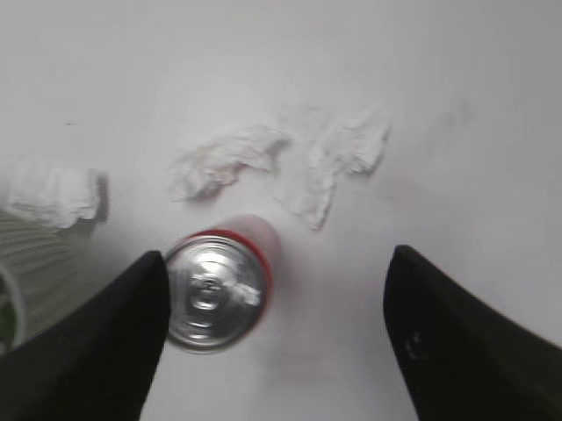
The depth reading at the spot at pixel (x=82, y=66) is 342 millimeters.
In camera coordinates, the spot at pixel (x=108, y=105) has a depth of 341 millimeters.
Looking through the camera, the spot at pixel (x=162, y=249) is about 339 millimeters away.
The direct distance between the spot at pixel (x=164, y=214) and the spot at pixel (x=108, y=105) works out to 97 millimeters.
